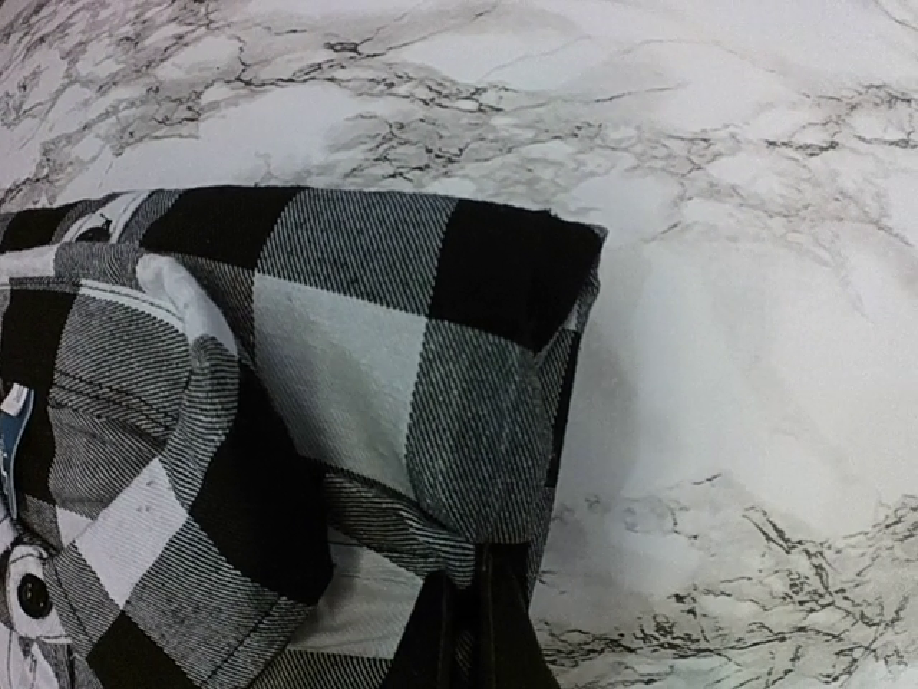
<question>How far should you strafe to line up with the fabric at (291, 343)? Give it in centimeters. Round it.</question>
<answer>3 centimeters to the left</answer>
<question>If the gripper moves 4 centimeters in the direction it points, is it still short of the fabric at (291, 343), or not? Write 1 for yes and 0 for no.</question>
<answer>0</answer>
